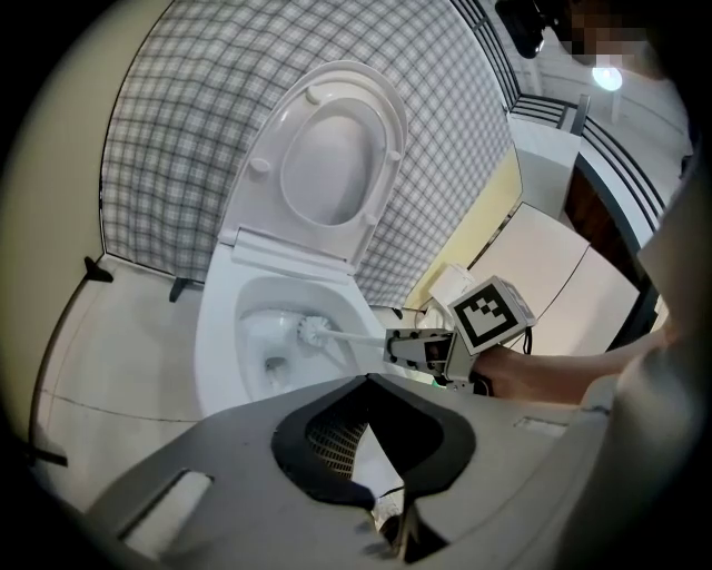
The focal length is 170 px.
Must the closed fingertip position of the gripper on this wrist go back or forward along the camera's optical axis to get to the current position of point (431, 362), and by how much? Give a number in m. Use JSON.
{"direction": "forward", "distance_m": 0.092}

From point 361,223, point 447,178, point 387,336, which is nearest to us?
point 387,336

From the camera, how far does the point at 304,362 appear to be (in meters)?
0.46

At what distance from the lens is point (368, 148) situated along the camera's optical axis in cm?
38.8

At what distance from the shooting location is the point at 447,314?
128.8cm

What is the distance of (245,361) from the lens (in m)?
0.32

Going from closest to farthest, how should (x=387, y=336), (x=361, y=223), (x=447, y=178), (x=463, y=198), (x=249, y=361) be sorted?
(x=387, y=336)
(x=249, y=361)
(x=361, y=223)
(x=447, y=178)
(x=463, y=198)

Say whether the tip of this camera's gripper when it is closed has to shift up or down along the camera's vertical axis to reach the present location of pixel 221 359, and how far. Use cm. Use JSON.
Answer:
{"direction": "down", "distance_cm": 3.2}

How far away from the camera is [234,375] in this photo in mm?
153

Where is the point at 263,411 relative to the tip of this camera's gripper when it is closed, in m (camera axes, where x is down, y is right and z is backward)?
(0.001, -0.050, 0.052)

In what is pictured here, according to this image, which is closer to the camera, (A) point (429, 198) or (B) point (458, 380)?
(B) point (458, 380)

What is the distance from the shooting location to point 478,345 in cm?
14.4

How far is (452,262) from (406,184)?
3.147 ft

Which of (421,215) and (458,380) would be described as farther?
(421,215)

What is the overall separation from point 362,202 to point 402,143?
0.661ft

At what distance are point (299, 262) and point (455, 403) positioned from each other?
0.41 metres

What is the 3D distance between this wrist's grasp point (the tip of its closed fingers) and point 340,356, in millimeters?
355

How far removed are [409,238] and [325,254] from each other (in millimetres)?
687

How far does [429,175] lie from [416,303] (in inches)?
43.94

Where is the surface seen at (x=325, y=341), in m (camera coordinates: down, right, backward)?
(0.151, -0.093, -0.449)

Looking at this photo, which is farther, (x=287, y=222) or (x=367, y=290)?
(x=367, y=290)

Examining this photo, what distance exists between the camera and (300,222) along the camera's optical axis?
36.5 cm

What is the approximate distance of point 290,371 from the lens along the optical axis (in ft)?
1.51

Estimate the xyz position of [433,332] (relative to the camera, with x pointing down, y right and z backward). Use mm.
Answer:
(69, 113, -240)

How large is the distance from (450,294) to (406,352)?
1174 millimetres

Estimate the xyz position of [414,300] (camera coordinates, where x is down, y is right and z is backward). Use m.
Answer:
(0.120, 0.508, -1.496)

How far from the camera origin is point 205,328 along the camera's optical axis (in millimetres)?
168
